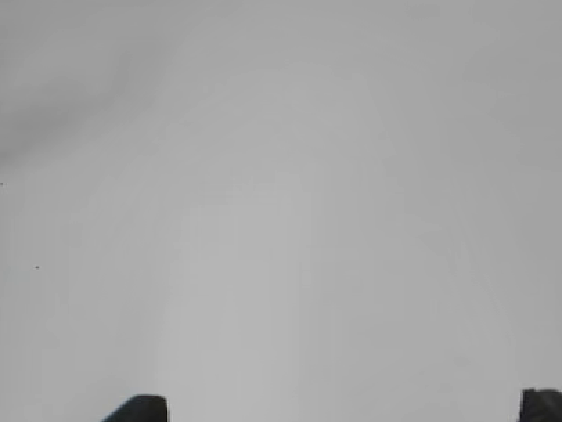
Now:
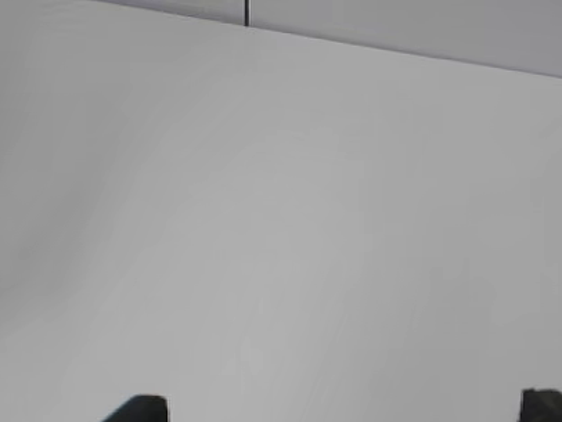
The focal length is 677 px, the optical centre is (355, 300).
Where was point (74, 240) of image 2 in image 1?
[80, 110]
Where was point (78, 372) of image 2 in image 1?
[94, 209]
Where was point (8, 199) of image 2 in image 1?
[15, 83]
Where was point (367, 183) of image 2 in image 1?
[354, 61]
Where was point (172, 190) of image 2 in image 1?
[170, 72]
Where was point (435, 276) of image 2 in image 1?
[428, 126]
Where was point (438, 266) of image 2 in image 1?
[430, 119]
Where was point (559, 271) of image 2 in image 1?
[546, 118]
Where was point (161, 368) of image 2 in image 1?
[174, 204]
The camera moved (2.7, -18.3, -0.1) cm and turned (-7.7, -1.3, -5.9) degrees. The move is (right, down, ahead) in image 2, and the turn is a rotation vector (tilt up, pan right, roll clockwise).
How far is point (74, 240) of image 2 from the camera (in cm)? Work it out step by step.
Match in image 1: (80, 110)
Lens distortion: small
With the camera's turn undone = (80, 110) rotated by (7.7, 1.3, 5.9) degrees = (111, -19)
Disparity in y = -19 - 240 = -259 px
Pixels from centre = -19 - 300 = -319 px
Depth = (focal length * move down - pixels from centre * move ahead) / disparity = (677 * (-18.3) - (-319) * (-0.1)) / (-259) = (-12389.1 - 31.9) / (-259) = -12421 / (-259) = 48.0 cm
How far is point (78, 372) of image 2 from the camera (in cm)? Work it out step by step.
Match in image 1: (94, 209)
Lens distortion: small
With the camera's turn undone = (94, 209) rotated by (7.7, 1.3, 5.9) degrees = (120, 89)
Disparity in y = 89 - 372 = -283 px
Pixels from centre = 89 - 300 = -211 px
Depth = (focal length * move down - pixels from centre * move ahead) / disparity = (677 * (-18.3) - (-211) * (-0.1)) / (-283) = (-12389.1 - 21.1) / (-283) = -12410.2 / (-283) = 43.9 cm
